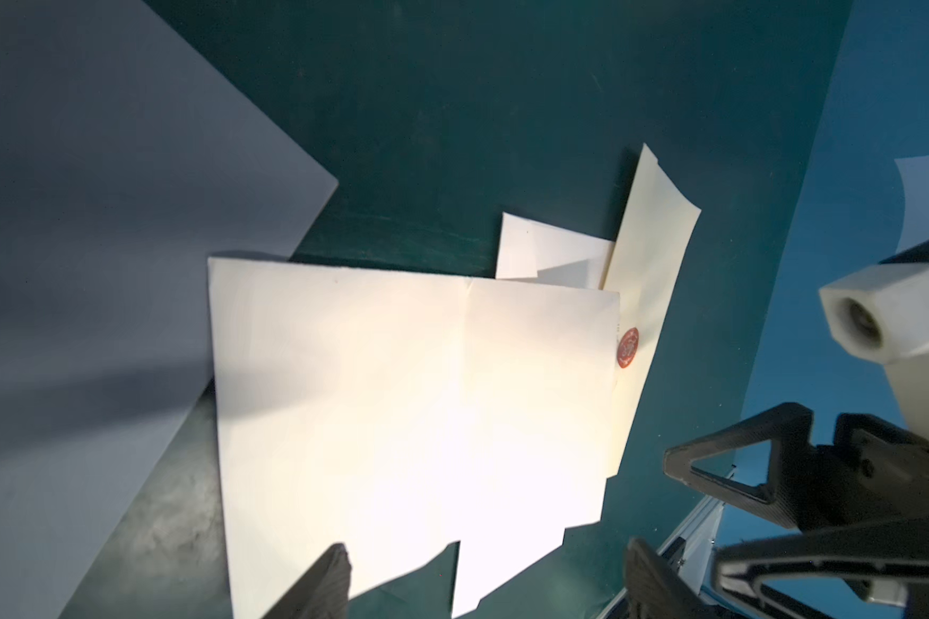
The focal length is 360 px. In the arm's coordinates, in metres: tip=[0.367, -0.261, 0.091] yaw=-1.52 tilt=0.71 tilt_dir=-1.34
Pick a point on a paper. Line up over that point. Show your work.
Paper: pixel (413, 396)
Where the gripper would land: (370, 419)
Offset right in the image: about 0.020 m
Offset up in the image: about 0.004 m
Image right, in the arm's axes = (cos(yaw), sin(yaw)) = (cos(-1.52), sin(-1.52)) = (0.051, -0.999)
Image up, in the arm's axes = (-sin(yaw), cos(yaw)) = (0.999, 0.051)
Move = offset right * image right + offset up * image up = 0.020 * (0.051, -0.999) + 0.004 * (0.999, 0.051) = (0.005, -0.020) m
Target = tip + move = (0.367, -0.261) + (0.005, -0.020) = (0.372, -0.281) m
Length of the move = sqrt(0.005^2 + (-0.020)^2) = 0.021 m
Lined up to begin with (within 0.02 m)? 0.021 >= 0.02, so no
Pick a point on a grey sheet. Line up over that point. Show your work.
Grey sheet: pixel (140, 171)
Where the gripper would land: (370, 419)
Offset right in the image: about -0.050 m
Offset up in the image: about 0.088 m
Image right, in the arm's axes = (cos(yaw), sin(yaw)) = (cos(-1.52), sin(-1.52)) = (0.051, -0.999)
Image up, in the arm's axes = (-sin(yaw), cos(yaw)) = (0.999, 0.051)
Move = offset right * image right + offset up * image up = -0.050 * (0.051, -0.999) + 0.088 * (0.999, 0.051) = (0.085, 0.054) m
Target = tip + move = (0.367, -0.261) + (0.085, 0.054) = (0.452, -0.207) m
Length of the move = sqrt(0.085^2 + 0.054^2) = 0.101 m
Lined up to begin with (within 0.02 m)? 0.101 >= 0.02, so no
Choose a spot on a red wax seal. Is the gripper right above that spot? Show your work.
Red wax seal: pixel (628, 343)
Where the gripper would land: (370, 419)
Offset right in the image: about 0.201 m
Offset up in the image: about -0.015 m (measured parallel to the ground, though from here the point appears above the landing spot)
Image right, in the arm's axes = (cos(yaw), sin(yaw)) = (cos(-1.52), sin(-1.52)) = (0.051, -0.999)
Image up, in the arm's axes = (-sin(yaw), cos(yaw)) = (0.999, 0.051)
Move = offset right * image right + offset up * image up = 0.201 * (0.051, -0.999) + (-0.015) * (0.999, 0.051) = (-0.005, -0.202) m
Target = tip + move = (0.367, -0.261) + (-0.005, -0.202) = (0.362, -0.463) m
Length of the move = sqrt((-0.005)^2 + (-0.202)^2) = 0.202 m
Lined up (within 0.02 m)? 0.202 >= 0.02, so no
